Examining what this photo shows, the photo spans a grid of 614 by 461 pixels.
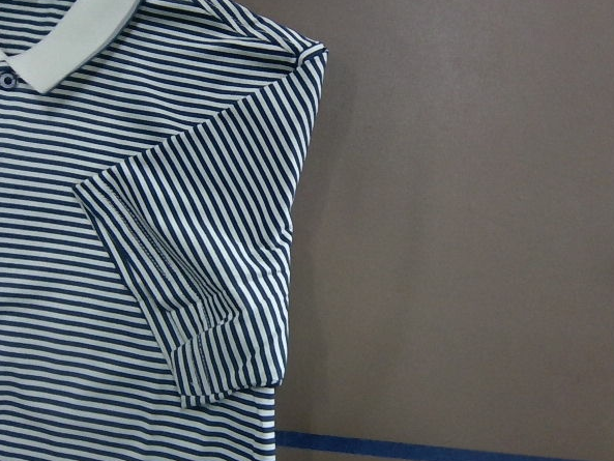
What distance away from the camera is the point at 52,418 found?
0.295 metres

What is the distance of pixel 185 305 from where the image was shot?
0.300 m

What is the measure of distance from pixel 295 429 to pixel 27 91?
0.281 m

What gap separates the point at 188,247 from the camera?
28.9 centimetres

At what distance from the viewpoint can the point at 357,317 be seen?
0.993ft

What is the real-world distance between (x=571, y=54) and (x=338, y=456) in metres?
0.298

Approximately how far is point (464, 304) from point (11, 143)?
12.14 inches

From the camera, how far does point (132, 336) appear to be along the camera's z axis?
0.300 m

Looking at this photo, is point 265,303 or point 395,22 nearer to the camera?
point 265,303

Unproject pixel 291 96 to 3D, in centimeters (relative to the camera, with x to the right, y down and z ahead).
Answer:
(-1.0, -8.4, 30.0)

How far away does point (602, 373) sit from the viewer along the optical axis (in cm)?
29.3

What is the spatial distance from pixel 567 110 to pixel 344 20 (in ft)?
0.518

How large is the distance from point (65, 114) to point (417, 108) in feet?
0.759

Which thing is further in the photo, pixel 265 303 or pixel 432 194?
pixel 432 194

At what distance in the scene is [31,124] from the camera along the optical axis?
0.316 meters

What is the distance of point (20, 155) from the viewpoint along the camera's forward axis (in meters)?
0.312

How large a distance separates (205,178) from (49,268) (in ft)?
0.374

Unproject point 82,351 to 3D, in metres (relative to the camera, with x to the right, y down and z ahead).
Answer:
(-0.140, 0.075, 0.300)

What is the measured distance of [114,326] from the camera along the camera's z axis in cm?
30.0

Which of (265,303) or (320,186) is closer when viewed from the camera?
(265,303)

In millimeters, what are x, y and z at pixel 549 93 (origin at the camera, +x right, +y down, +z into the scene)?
(158, -89, 309)
